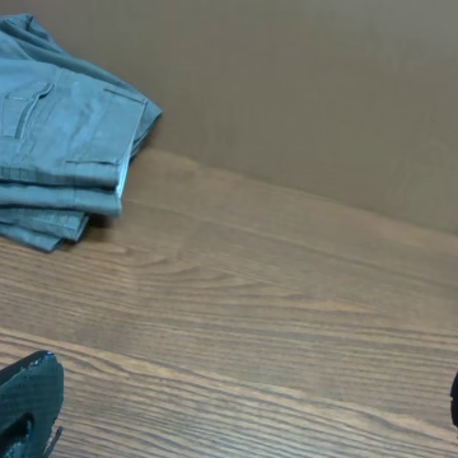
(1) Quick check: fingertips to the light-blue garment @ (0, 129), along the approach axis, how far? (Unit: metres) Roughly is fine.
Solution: Around 0.30 metres to go.
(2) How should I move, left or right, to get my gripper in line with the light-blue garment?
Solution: I'm going with left.
